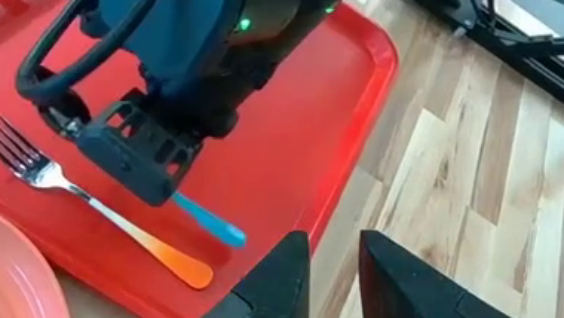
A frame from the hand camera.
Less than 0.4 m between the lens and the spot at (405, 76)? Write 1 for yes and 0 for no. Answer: 0
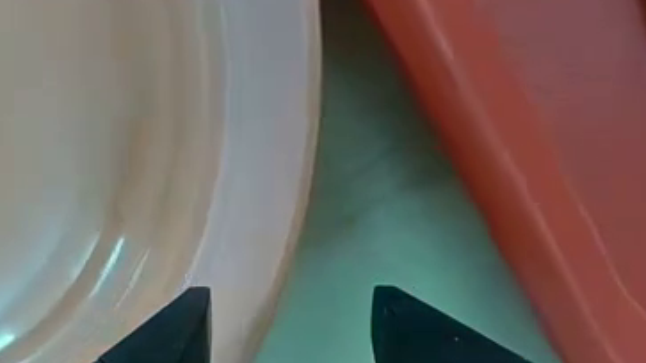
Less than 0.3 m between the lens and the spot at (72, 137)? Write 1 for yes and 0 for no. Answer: 1
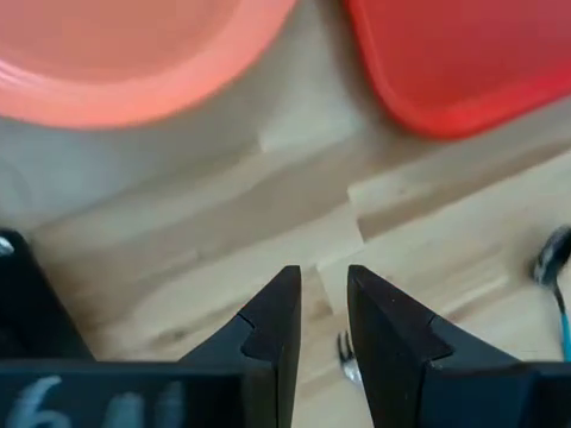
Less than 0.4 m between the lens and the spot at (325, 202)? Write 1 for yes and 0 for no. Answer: 1
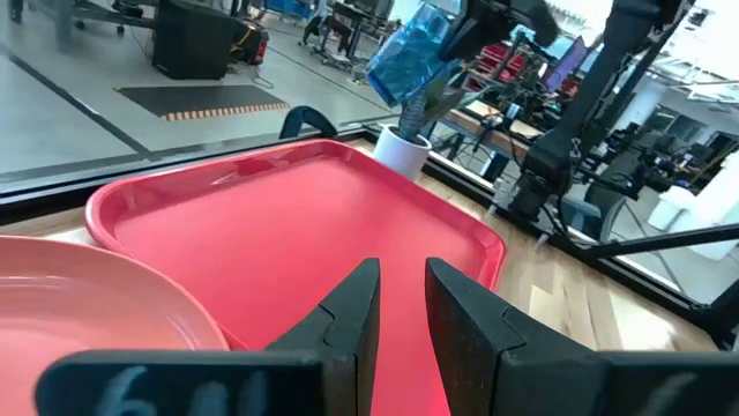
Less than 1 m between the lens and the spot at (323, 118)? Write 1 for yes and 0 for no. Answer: 1
